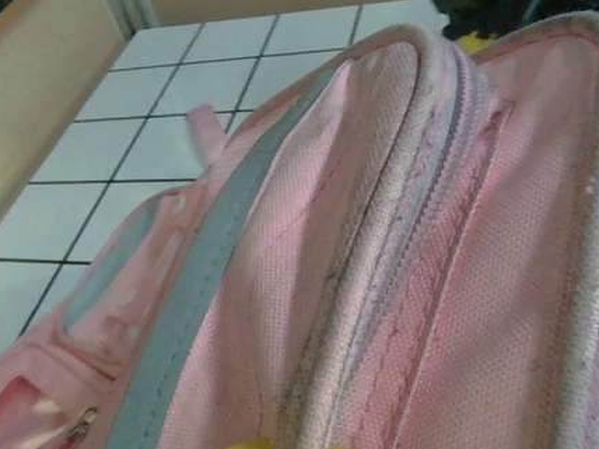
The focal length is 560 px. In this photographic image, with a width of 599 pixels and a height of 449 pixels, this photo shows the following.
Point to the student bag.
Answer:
[458,297]

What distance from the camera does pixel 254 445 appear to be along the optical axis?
8.5 centimetres

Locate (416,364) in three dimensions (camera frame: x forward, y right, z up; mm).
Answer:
(92, 19, -23)

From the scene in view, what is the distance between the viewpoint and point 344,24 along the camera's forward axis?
2.090 ft

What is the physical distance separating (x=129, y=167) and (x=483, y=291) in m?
0.485

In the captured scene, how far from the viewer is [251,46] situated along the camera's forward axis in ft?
2.122

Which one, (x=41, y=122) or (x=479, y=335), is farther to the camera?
(x=41, y=122)

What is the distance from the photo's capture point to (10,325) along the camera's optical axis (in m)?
0.418

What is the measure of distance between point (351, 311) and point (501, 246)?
3.2cm

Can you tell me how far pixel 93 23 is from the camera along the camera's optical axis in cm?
71.7

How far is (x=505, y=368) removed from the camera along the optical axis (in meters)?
0.086

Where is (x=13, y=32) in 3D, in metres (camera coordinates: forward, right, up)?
(0.589, -0.304, 0.203)

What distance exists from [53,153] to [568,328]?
58.7 cm

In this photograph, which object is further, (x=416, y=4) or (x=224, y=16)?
(x=224, y=16)

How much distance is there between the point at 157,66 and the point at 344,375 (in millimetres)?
645

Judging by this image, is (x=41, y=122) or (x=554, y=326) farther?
(x=41, y=122)

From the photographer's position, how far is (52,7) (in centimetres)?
64.6

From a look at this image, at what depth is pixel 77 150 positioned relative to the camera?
1.878 feet
